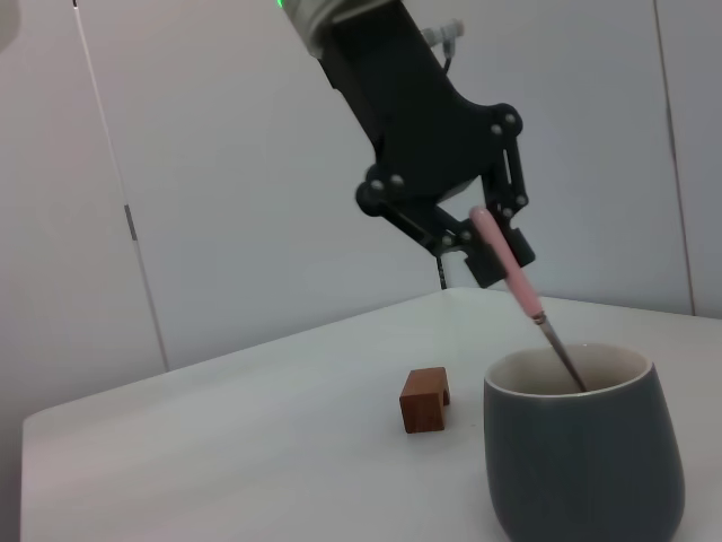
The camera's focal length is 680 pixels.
Seen from the camera, point column 701, row 492 lies at a depth of 36.9 centimeters.
The camera depth at point column 426, row 280 is 101.0 centimeters.
The photo places point column 646, row 416 at a depth of 30.7 centimeters.
The distance from the camera to point column 317, row 98 is 92.9 centimeters.
